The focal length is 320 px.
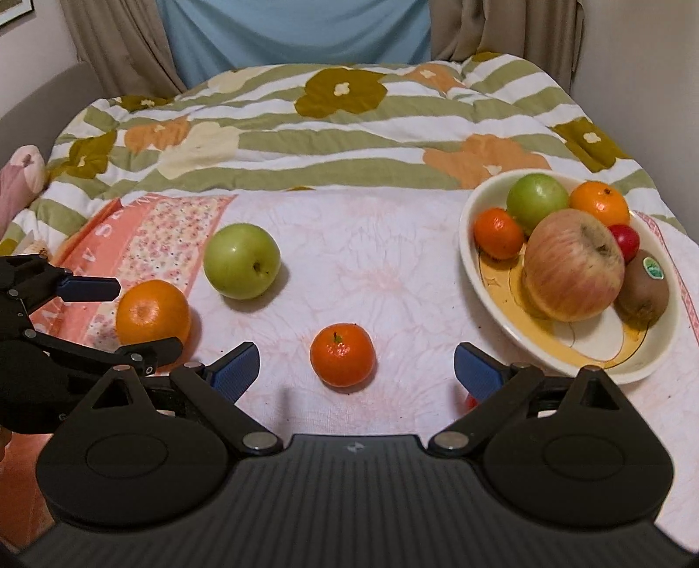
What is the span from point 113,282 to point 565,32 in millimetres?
1552

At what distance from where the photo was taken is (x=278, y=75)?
919 millimetres

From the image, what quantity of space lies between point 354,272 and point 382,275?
21 mm

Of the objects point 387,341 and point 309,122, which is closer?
point 387,341

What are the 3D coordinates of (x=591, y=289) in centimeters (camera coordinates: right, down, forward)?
(13.5, 1.2, 14.9)

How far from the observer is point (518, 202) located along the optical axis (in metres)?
0.23

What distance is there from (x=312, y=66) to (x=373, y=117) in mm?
394

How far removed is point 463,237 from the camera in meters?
0.21

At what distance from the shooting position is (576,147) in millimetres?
648

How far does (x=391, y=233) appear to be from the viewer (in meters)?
0.27

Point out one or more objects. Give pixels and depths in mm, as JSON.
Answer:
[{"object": "white bowl", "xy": [470, 261], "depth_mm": 198}, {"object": "pale floral cloth", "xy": [371, 284], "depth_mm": 236}, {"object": "big red-yellow apple", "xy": [574, 266], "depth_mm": 153}, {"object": "striped flowered quilt", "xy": [305, 127], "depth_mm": 747}, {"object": "blue sheet", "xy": [297, 31], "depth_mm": 1115}, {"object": "small mandarin", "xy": [343, 360], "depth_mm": 176}]

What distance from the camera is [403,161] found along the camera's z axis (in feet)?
2.04

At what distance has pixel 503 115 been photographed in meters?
0.68

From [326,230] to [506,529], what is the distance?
25.6cm

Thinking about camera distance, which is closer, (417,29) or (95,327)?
(95,327)

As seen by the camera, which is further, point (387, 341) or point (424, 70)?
point (424, 70)

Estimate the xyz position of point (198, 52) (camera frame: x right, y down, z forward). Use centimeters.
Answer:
(-72.1, -101.0, 114.6)

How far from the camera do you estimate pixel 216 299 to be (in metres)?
0.24
